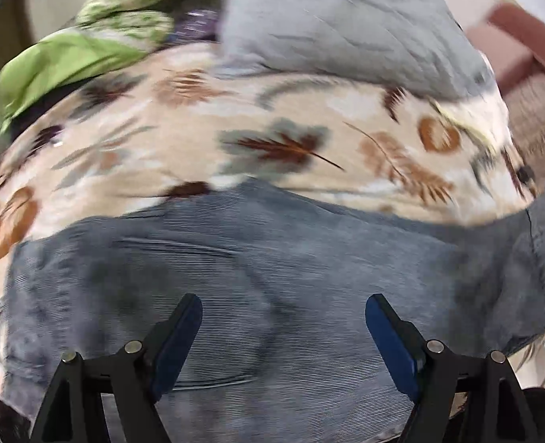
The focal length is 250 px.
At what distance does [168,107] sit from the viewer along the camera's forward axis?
330mm

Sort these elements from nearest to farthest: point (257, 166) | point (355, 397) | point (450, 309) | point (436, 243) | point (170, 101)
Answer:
point (355, 397)
point (450, 309)
point (436, 243)
point (257, 166)
point (170, 101)

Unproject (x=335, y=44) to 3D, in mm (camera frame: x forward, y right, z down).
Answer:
(349, 110, -324)

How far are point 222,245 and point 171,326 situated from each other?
0.371ft

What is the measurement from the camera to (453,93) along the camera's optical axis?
37.3 cm

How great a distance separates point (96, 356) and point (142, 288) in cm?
6.5

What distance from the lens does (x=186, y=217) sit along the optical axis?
0.653 feet

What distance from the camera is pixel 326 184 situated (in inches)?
10.60

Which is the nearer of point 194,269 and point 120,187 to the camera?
point 194,269

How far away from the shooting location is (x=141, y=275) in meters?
0.157

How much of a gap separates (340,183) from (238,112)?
0.609 ft

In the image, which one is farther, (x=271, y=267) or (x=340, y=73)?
(x=340, y=73)

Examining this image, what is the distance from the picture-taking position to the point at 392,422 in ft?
0.397

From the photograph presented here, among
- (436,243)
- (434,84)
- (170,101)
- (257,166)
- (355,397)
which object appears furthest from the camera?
(434,84)

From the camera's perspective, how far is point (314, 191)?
0.855 feet

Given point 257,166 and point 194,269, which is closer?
point 194,269

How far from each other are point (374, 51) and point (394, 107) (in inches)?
4.75

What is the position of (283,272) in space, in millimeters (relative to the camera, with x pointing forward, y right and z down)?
(190, 9, 40)

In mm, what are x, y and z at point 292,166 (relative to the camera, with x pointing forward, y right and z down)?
(281, 23, -65)

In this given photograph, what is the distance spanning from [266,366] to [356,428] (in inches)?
3.34

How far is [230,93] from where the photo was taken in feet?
1.199

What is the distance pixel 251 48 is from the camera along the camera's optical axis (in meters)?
0.360
